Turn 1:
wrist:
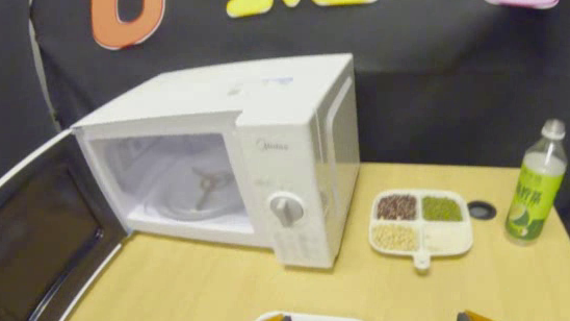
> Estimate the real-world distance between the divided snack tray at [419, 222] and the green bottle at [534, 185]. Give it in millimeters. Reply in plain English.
roughly 196 mm
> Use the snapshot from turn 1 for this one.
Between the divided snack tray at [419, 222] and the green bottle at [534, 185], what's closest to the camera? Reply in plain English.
The green bottle is nearer the lens.
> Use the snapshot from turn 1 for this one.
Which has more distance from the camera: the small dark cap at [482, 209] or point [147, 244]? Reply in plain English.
The more distant is point [147, 244].
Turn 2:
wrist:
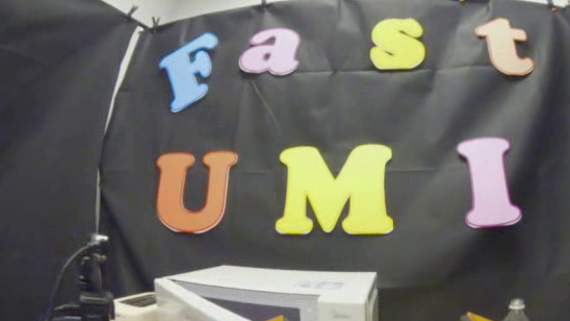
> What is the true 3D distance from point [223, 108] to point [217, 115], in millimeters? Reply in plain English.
About 30 mm.
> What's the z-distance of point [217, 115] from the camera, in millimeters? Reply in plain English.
The camera is 1125 mm from point [217, 115].
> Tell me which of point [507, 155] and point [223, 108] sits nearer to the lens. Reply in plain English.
Point [507, 155] is closer.
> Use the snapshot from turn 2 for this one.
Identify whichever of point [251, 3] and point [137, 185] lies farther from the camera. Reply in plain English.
The more distant is point [251, 3].
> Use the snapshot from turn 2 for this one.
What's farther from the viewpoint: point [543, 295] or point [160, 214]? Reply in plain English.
I'd go with point [160, 214].
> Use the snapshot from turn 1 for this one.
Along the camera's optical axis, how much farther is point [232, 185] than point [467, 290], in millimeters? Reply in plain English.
by 256 mm
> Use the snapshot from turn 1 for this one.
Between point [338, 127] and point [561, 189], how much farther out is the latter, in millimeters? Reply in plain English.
It's 129 mm farther away.
